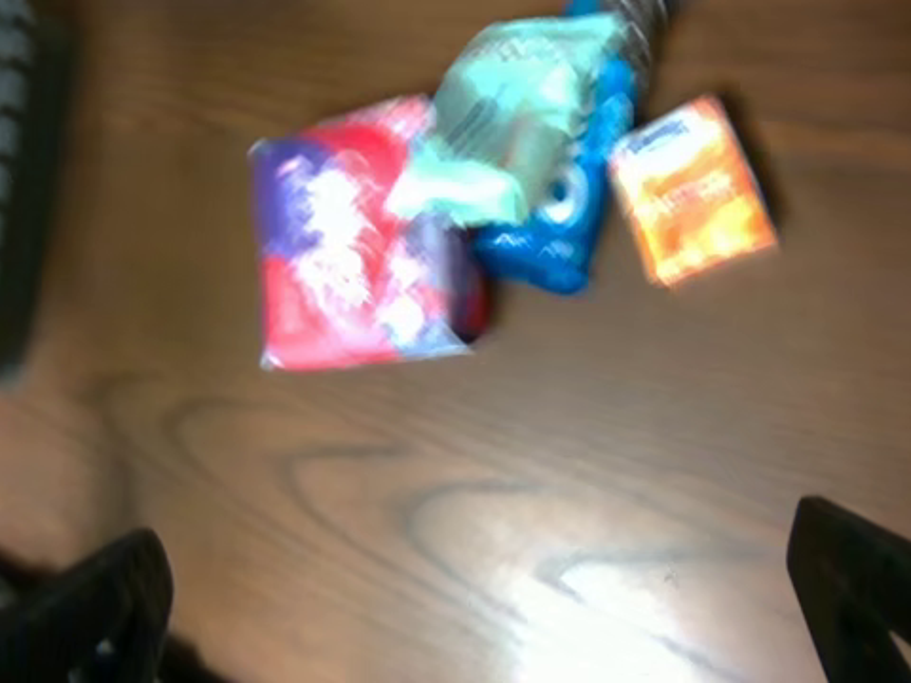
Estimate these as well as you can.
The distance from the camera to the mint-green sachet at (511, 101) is 11.6 inches.
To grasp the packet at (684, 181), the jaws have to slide right.
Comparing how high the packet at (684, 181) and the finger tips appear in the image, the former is higher.
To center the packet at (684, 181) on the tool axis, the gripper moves 3.9 inches right and 0.8 inches up.
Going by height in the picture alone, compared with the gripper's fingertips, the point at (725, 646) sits lower.
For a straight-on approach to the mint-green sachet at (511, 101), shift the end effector 0.9 inches right and 2.1 inches up.
